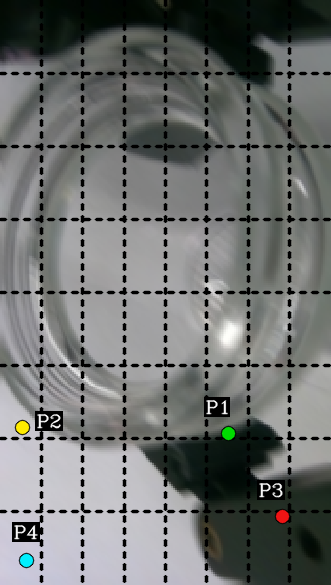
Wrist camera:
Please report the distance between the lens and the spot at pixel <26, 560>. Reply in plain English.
Estimated at 261 mm.

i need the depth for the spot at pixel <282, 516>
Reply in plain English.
Close to 51 mm.

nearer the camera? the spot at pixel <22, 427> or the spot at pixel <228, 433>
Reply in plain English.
Closer: the spot at pixel <228, 433>

